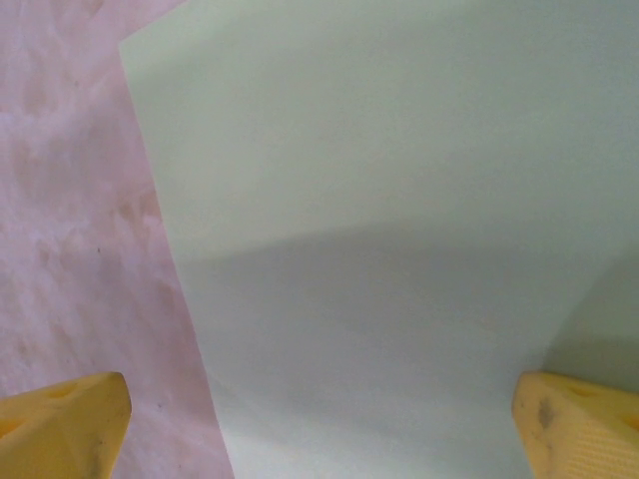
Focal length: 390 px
<question>From the camera's viewpoint, is the point at x=90, y=93 closer in than the point at x=616, y=114? True or false?</question>
<answer>False</answer>
<question>What distance is the point at x=543, y=288 from the camera at (m)?</question>
<answer>0.085</answer>
<question>If you measured straight from the point at x=119, y=442 to the point at x=157, y=169 with a ruler, what would you get (m)?</question>
<answer>0.093</answer>
<question>What is the Euclidean distance between the point at x=616, y=114 and the point at x=90, y=93 (m)?</question>
<answer>0.173</answer>
<question>So how far away from us is the point at x=433, y=336 in this picture (m)?</question>
<answer>0.102</answer>
<question>Range to the point at x=119, y=442 (m)?</question>
<answer>0.091</answer>
